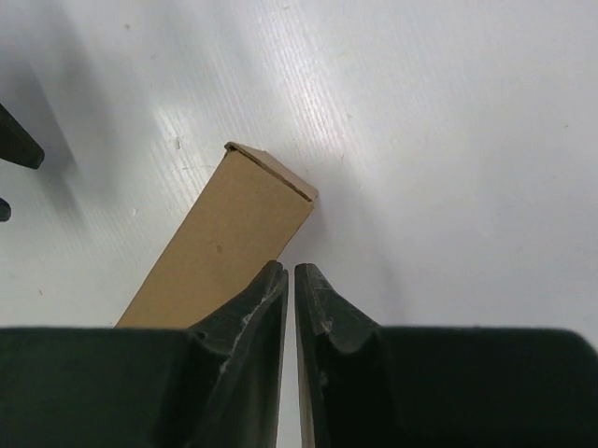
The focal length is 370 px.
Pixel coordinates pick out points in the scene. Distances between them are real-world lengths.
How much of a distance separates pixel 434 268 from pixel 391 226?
46mm

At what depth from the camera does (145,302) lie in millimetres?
194

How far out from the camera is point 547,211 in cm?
26.2

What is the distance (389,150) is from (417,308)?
0.398 ft

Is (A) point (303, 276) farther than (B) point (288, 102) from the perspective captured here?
No

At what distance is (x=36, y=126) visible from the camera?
0.28 m

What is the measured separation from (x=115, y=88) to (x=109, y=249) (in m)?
0.12

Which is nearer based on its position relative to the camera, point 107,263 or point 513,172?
point 513,172

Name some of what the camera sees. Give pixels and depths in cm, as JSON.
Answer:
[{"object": "paper box", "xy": [225, 253], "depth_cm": 18.6}]

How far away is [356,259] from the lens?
277 millimetres

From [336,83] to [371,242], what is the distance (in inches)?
4.61

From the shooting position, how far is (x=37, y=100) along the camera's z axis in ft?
0.90

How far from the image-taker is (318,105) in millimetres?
261

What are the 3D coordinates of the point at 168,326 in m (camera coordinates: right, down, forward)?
(-0.068, 0.056, 0.194)

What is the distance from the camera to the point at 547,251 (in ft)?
0.87

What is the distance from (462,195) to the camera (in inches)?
10.40

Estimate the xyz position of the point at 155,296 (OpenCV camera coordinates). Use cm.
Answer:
(-7.5, 4.0, 19.3)

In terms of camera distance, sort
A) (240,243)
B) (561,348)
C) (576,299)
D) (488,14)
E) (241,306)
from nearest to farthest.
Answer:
(561,348) < (241,306) < (240,243) < (488,14) < (576,299)
